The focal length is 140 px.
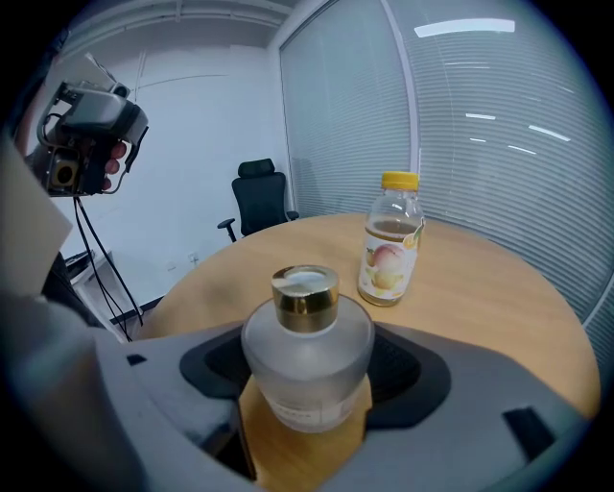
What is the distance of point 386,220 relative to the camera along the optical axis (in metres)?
0.14

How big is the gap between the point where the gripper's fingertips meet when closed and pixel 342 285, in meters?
0.14

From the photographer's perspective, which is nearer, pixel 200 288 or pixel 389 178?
pixel 389 178

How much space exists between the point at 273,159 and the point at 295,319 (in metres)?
1.70

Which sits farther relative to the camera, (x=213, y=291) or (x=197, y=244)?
(x=197, y=244)

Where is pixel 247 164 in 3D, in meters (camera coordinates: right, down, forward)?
(-0.582, -0.792, 1.220)

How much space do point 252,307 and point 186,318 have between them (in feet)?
0.38

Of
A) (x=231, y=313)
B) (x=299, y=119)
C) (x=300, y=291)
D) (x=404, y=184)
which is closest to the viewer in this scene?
(x=300, y=291)

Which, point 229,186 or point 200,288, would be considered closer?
point 200,288

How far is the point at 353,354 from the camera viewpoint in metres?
0.06

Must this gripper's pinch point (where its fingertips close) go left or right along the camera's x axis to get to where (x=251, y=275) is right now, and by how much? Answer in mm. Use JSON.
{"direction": "left", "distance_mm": 108}

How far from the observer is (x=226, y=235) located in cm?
141.1

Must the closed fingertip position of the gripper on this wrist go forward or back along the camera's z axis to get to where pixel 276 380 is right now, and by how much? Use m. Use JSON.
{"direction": "back", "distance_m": 0.050}

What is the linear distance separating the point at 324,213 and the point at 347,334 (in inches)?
44.65

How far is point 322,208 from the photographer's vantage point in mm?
1144

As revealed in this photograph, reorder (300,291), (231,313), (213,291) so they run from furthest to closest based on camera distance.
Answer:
(213,291), (231,313), (300,291)

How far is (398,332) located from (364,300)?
0.430 feet

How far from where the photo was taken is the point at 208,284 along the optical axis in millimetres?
255

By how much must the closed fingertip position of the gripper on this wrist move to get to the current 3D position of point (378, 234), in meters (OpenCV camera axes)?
(0.083, -0.067, 0.042)

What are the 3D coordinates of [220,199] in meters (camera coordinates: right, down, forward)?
(-0.873, -0.474, 1.262)

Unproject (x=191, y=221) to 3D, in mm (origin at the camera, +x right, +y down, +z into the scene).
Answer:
(-1147, -254, 1180)

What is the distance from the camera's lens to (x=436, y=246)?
1.058 ft

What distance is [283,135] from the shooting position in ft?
3.82

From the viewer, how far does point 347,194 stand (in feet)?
2.99

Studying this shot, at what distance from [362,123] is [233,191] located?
3.994 feet

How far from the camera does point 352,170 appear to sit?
81.3 centimetres

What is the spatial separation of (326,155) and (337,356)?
1.11 m
